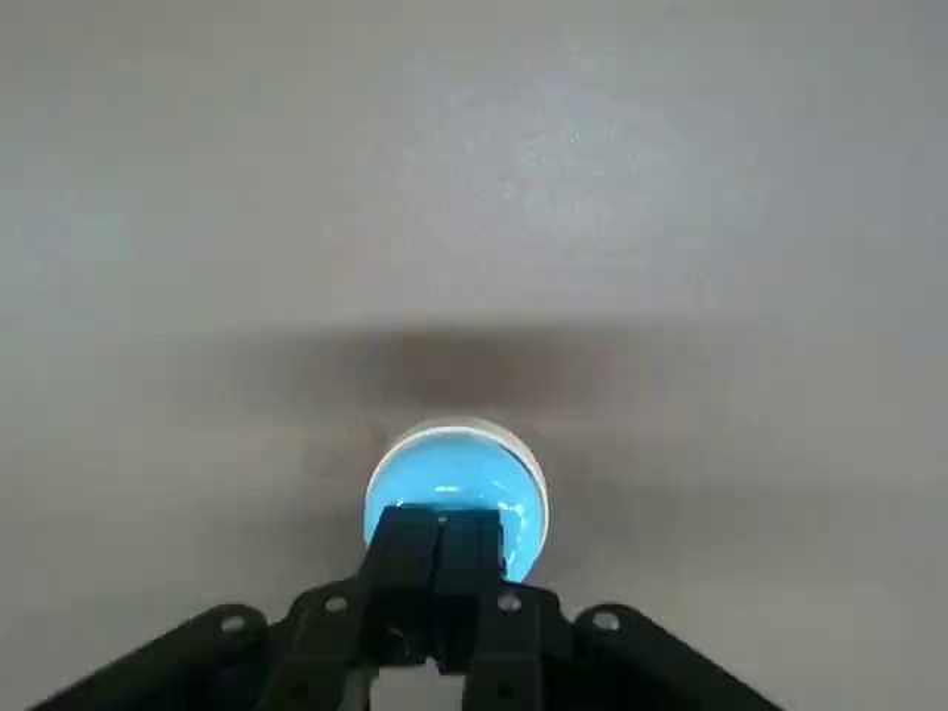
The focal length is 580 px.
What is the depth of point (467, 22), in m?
0.18
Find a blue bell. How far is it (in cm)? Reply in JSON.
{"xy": [455, 471], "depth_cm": 17.5}
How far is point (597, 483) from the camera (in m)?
0.20
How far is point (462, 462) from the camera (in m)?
0.18
